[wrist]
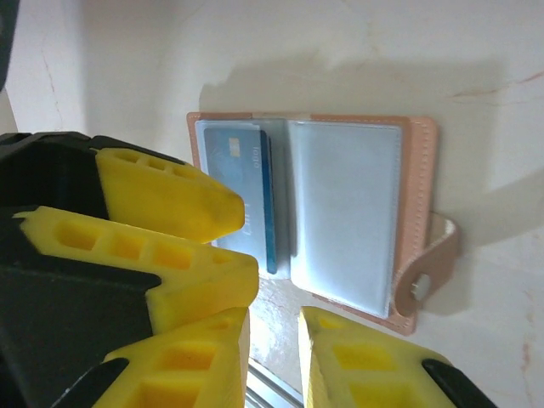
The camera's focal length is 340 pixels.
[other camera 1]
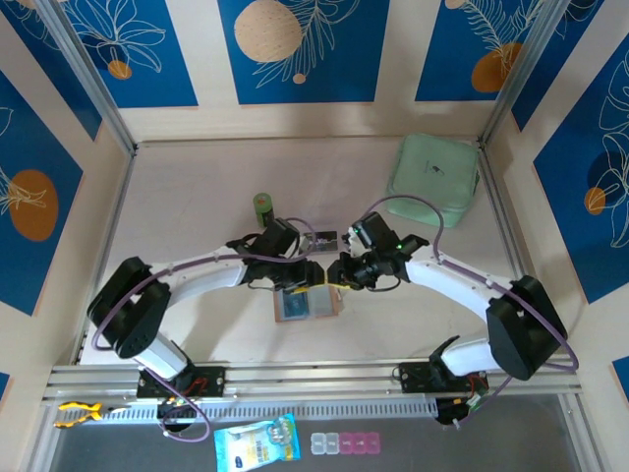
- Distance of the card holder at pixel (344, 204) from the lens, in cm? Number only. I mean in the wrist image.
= 15.9
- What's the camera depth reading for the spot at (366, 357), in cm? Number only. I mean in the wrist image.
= 7.2
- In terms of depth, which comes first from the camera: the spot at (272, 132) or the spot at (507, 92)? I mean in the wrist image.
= spot at (507, 92)
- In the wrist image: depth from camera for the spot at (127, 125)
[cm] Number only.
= 29.4
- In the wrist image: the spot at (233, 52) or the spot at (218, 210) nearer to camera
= spot at (218, 210)
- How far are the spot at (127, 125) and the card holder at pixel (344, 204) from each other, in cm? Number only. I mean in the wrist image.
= 22.2
